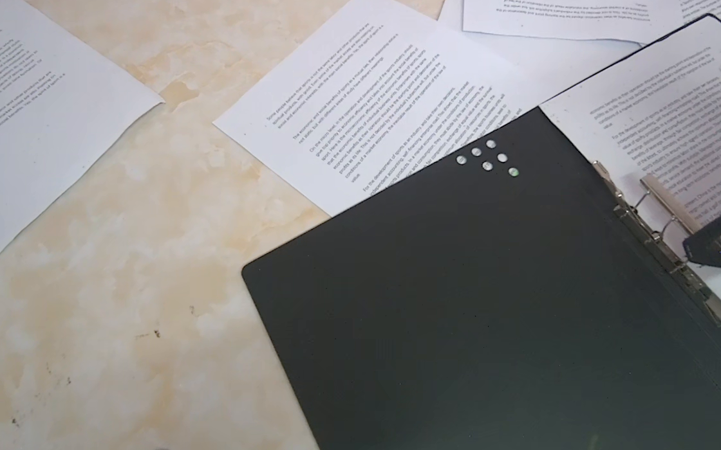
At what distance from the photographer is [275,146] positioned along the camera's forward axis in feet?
1.194

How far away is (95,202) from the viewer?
350 mm

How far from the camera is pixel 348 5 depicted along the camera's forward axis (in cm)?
43.1

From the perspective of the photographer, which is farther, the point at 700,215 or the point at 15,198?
the point at 15,198

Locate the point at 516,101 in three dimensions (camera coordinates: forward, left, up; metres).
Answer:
(0.369, -0.135, 0.100)

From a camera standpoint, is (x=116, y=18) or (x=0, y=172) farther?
(x=116, y=18)

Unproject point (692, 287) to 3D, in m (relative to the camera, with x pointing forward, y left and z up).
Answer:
(0.290, -0.232, -0.041)

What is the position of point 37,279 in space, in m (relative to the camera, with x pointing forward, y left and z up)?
(0.324, 0.232, -0.037)

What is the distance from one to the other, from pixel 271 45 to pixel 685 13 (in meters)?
0.399

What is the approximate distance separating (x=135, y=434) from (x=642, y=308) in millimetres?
340

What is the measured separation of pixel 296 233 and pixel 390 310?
9.0 centimetres

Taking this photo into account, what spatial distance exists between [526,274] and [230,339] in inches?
8.21

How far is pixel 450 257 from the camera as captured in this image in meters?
0.310

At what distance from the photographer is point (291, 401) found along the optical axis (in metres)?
0.277

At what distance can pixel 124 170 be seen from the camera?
0.362 meters

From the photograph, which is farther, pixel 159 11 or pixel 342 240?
pixel 159 11

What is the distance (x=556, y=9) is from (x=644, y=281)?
26.5 cm

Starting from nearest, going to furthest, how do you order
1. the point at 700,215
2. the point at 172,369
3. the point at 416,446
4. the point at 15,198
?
the point at 416,446 < the point at 172,369 < the point at 700,215 < the point at 15,198

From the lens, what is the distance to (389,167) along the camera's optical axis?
34.8 centimetres

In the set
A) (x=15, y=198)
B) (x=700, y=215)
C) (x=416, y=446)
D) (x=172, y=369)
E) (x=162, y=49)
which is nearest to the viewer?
(x=416, y=446)

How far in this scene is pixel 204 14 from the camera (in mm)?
438

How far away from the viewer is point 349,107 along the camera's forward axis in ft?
1.235

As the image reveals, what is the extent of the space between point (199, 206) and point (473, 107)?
238 millimetres
